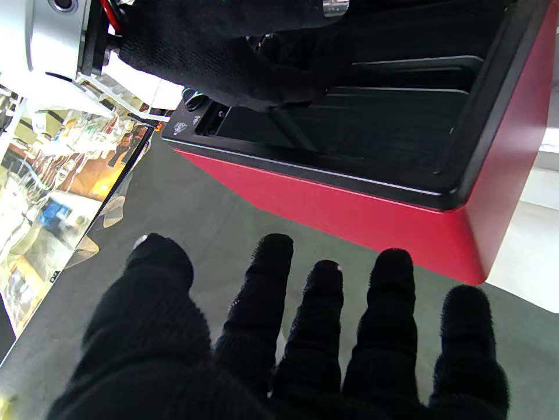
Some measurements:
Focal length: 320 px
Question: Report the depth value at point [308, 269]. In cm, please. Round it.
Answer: 65

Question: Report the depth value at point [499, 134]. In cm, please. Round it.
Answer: 18

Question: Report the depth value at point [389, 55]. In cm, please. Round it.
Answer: 26

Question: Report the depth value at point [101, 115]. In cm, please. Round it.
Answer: 205

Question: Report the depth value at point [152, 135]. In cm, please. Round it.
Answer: 104

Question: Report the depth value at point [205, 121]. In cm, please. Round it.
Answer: 35

